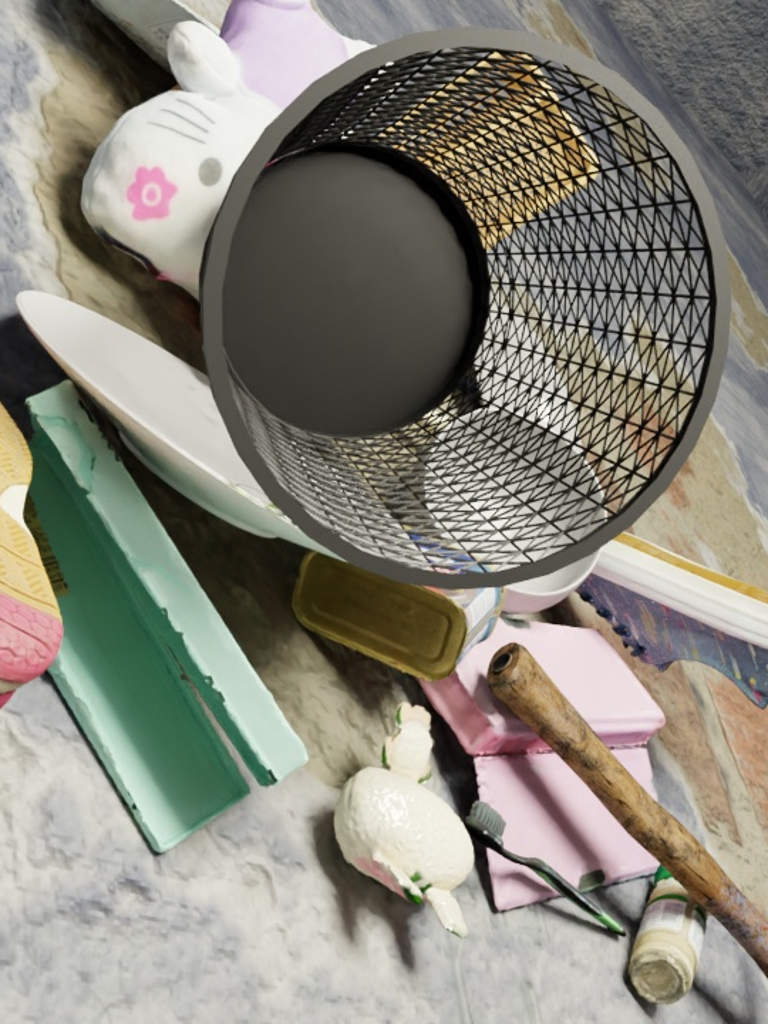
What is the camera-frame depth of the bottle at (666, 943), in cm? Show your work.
Edge pixels: (679, 882), (646, 1001)
Actual size across the line of sight: about 7.6 cm
Size in the image = sqrt((679 - 646)^2 + (1001 - 882)^2) = 123 px
Focal length: about 1310 px
Distance from the camera = focal length * actual size / size in the image = 1310 * 7.6 / 123 = 80.9 cm
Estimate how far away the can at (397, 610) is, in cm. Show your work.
Edge pixels: (293, 588), (492, 629)
Actual size across the line of sight: about 10.8 cm
Size in the image = sqrt((492 - 293)^2 + (629 - 588)^2) = 203 px
Distance from the camera = focal length * actual size / size in the image = 1310 * 10.8 / 203 = 69.7 cm
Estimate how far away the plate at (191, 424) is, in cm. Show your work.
Edge pixels: (19, 293), (330, 553)
Actual size across the line of sight: about 19.5 cm
Size in the image = sqrt((330 - 19)^2 + (553 - 293)^2) = 405 px
Distance from the camera = focal length * actual size / size in the image = 1310 * 19.5 / 405 = 63.1 cm
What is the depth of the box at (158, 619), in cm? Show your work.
Edge pixels: (27, 400), (270, 786)
Actual size across the line of sight: about 19.1 cm
Size in the image = sqrt((270 - 27)^2 + (786 - 400)^2) = 456 px
Distance from the camera = focal length * actual size / size in the image = 1310 * 19.1 / 456 = 54.9 cm
